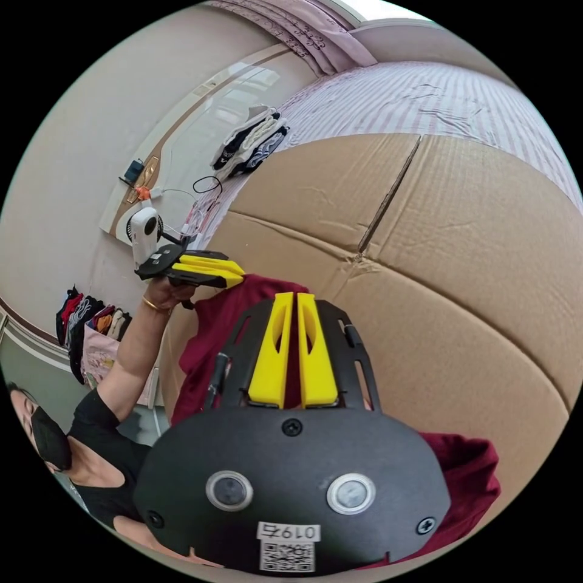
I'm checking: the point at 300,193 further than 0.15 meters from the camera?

Yes

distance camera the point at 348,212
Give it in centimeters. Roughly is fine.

I'd estimate 18 centimeters.

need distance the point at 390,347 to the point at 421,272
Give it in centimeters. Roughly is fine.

Close to 6 centimeters.

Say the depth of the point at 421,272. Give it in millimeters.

I'd estimate 113 millimeters.

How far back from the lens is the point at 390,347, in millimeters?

114 millimeters.

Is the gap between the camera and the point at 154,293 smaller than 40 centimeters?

Yes

